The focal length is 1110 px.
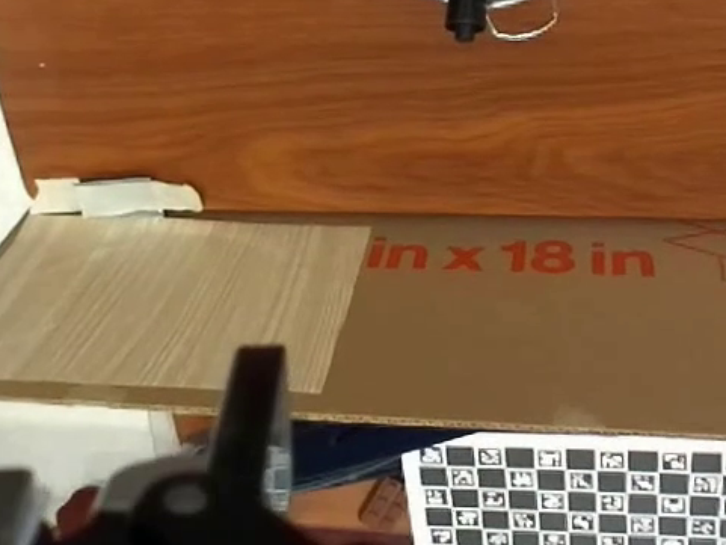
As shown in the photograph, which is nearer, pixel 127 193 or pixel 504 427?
pixel 504 427

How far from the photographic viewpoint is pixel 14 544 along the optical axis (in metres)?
0.104

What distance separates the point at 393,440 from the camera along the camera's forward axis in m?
0.685

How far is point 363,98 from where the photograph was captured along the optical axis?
611 millimetres

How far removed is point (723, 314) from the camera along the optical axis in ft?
1.798

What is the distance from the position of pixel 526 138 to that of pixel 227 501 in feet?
1.668

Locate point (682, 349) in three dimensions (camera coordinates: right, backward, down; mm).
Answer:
(155, -533, 37)

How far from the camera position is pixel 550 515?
703 millimetres

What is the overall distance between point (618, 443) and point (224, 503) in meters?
0.579

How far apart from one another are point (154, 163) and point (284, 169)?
8.0 cm

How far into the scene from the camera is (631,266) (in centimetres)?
58.8

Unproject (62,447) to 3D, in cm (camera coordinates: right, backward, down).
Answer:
(-54.5, -204.0, 31.8)

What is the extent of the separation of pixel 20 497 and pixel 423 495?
2.027 feet

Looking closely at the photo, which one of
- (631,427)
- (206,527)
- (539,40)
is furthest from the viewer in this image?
(539,40)

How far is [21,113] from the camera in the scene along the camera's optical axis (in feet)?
2.172

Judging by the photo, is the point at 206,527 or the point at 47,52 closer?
the point at 206,527

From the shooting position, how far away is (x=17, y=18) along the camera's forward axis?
2.051ft

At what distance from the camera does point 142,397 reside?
56.7 centimetres

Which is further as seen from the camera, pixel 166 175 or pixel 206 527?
pixel 166 175

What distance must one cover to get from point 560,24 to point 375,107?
11.3 cm

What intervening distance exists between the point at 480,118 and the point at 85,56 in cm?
22.6

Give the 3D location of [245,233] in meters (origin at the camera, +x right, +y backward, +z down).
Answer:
(-0.070, -0.663, -0.024)

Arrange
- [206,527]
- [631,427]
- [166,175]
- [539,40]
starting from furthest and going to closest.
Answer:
[166,175] > [539,40] > [631,427] > [206,527]
